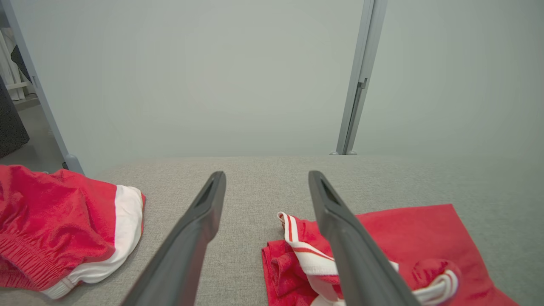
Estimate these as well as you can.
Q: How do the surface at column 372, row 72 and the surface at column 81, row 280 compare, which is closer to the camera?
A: the surface at column 81, row 280
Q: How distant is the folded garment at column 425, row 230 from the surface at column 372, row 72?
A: 607 mm
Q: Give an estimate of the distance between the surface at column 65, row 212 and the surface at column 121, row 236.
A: 57 mm
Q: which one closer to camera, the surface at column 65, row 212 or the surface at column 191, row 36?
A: the surface at column 65, row 212
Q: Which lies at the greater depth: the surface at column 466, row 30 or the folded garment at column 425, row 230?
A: the surface at column 466, row 30
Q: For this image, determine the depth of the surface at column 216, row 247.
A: 234 mm
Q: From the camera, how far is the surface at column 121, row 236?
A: 218 mm
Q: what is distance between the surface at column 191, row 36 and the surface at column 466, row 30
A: 850 mm
